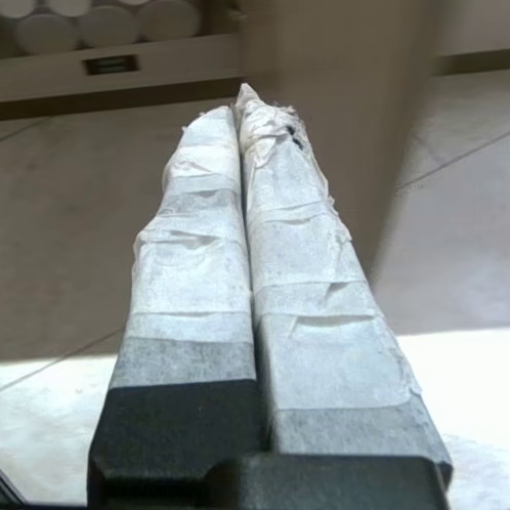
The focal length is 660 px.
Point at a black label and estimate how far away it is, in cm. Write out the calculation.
Position in the image: (101, 66)
Endpoints: (84, 67), (137, 62)
Size in pixels = √((137 - 84)² + (67 - 62)²) = 53 px
Actual size ≈ 7.2 cm
Depth = focal length × actual size / size in pixels = 660 × 7.2 / 53 = 89.7 cm
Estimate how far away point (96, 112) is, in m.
0.95
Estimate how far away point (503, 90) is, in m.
0.89
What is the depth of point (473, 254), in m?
0.77
